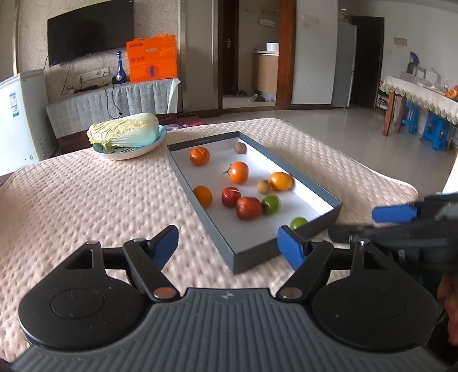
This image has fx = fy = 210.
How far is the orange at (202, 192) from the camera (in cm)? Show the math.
Physical size ≈ 3.5 cm
Endpoints: (198, 185), (209, 205)
Size in the image = sqrt((209 - 198)^2 + (205 - 185)^2) = 23 px
Distance from the camera = focal length * physical size / size in the image = 210 * 3.5 / 23 = 32.0 cm
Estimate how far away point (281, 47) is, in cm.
236.4
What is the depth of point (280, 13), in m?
2.110
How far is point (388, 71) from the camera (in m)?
2.882
